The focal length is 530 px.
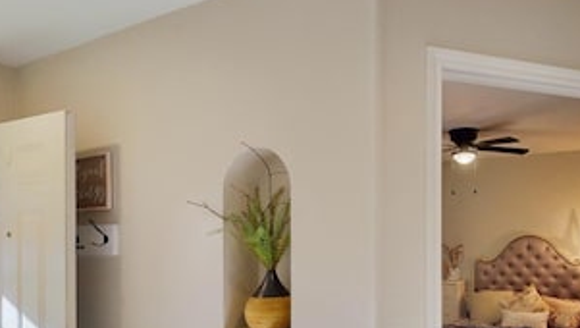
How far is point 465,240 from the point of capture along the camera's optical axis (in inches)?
235

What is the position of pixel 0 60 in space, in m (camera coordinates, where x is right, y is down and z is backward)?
(-1.48, -0.51, -3.21)

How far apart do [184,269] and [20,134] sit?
104cm

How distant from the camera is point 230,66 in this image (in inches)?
85.5

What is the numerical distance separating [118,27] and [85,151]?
60 cm

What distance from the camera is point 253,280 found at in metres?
2.25

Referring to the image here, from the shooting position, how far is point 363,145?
170 centimetres

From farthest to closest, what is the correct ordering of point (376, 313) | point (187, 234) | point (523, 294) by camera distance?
point (523, 294) > point (187, 234) > point (376, 313)

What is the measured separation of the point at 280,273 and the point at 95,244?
979 millimetres

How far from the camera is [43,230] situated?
8.25 ft

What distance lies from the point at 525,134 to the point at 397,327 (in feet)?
11.3

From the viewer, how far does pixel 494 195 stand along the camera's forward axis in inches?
229

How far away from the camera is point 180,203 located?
2.31 metres

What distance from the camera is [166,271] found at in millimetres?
2338

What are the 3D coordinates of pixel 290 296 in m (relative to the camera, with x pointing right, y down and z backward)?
(0.01, 0.51, -2.01)

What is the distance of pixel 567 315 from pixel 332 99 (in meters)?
4.15

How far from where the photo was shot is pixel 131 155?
2.55m

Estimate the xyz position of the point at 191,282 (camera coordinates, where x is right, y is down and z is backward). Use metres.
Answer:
(-0.39, 0.49, -2.23)

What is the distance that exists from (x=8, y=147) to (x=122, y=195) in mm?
597

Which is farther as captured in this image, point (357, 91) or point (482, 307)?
point (482, 307)

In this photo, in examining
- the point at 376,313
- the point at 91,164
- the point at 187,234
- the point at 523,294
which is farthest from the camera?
the point at 523,294

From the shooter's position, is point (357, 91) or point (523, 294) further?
point (523, 294)
